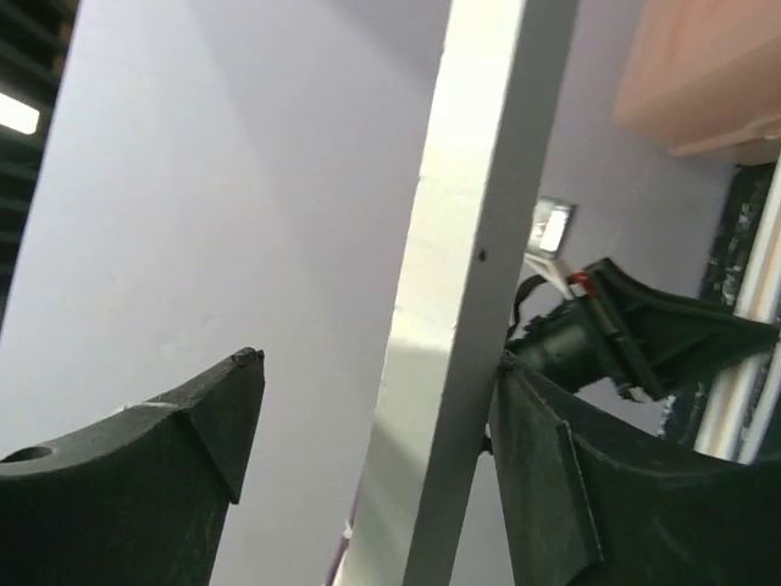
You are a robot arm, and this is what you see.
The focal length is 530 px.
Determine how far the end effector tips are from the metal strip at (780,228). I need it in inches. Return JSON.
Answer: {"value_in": 12.5}
